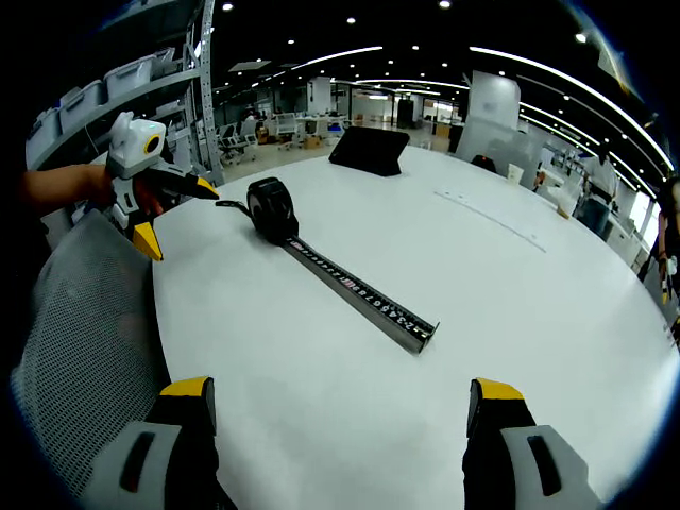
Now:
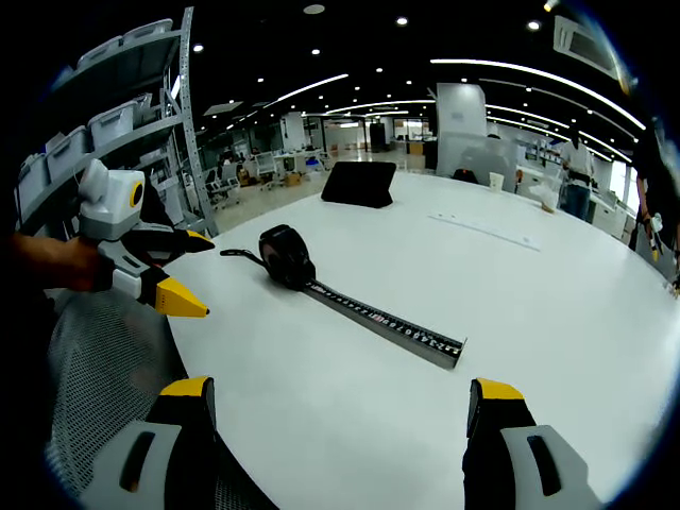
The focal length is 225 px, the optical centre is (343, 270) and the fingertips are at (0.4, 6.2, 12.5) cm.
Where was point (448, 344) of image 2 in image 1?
[418, 325]
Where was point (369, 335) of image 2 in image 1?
[338, 301]
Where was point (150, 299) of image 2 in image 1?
[130, 236]
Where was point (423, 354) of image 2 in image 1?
[389, 331]
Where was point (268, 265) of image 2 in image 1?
[253, 216]
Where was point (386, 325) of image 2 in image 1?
[355, 292]
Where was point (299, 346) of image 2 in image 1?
[263, 301]
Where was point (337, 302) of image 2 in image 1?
[312, 261]
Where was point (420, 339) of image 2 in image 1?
[388, 313]
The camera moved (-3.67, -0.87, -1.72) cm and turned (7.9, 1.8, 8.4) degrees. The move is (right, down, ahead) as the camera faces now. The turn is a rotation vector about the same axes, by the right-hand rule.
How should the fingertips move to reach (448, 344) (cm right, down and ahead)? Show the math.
In image 1: (418, 325)
Lens distortion: too large to triangulate
Estimated depth ≈ 20.4 cm
Right of the camera ≈ 10.8 cm
Down from the camera ≈ 7.6 cm
From the fingertips = (right, down, depth) − fingertips = (10.8, 7.6, 20.4) − (0.4, 6.2, 12.5) = (10.4, 1.4, 7.9) cm
Would closing now pinch that exact spot? no
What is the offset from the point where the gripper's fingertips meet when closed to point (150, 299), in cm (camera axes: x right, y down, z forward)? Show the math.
In image 1: (130, 236)
Lens distortion: too large to triangulate
Estimated depth ≈ 13.1 cm
Right of the camera ≈ -15.5 cm
Down from the camera ≈ 2.3 cm
From the fingertips = (right, down, depth) − fingertips = (-15.5, 2.3, 13.1) − (0.4, 6.2, 12.5) = (-15.9, -3.9, 0.6) cm
Would closing now pinch that exact spot? no
